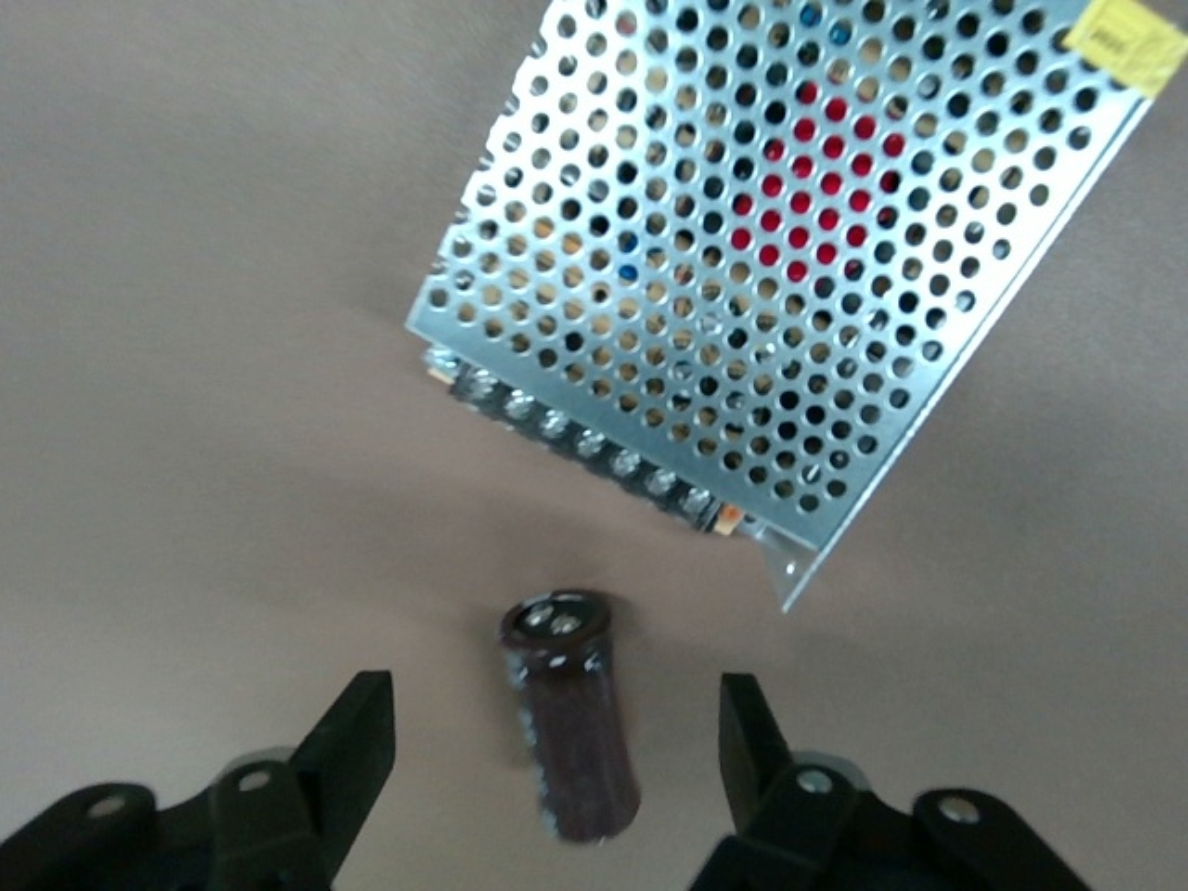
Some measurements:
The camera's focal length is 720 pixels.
(1) From the camera's own point of view, is the perforated metal box at <780, 260> toward its left or right?
Solution: Right.
(2) If you read the photo like a line of English text, does the perforated metal box at <780, 260> come after or before the middle?
Solution: After.
